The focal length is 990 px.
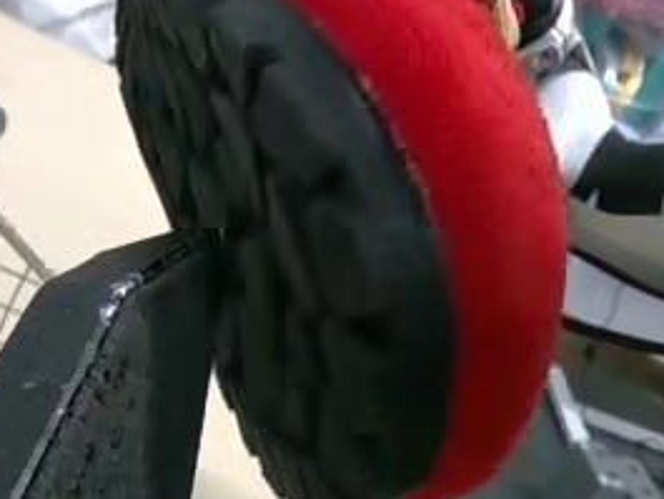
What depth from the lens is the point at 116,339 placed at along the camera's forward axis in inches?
2.99

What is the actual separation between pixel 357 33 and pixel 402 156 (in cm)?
1.4

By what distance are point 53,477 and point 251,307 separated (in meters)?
0.040

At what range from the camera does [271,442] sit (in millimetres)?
114

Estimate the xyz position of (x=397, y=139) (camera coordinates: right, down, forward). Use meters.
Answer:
(0.006, -0.010, 0.088)

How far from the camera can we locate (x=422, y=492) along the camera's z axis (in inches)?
4.08

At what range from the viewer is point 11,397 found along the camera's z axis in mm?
70

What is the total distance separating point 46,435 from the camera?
6.7 centimetres

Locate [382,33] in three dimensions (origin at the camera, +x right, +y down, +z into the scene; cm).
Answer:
(0.5, -2.0, 9.1)

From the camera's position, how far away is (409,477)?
0.328 feet

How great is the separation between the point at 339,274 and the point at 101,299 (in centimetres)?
2.1

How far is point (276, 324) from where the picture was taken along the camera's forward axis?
0.330 ft

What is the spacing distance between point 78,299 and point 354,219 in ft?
0.076

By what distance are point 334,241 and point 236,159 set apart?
16 millimetres

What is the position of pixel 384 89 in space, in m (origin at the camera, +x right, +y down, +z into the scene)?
(0.005, -0.015, 0.089)

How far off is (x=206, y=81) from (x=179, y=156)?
16 mm

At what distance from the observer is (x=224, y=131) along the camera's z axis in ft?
0.324

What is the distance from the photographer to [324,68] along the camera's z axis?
9.0 cm
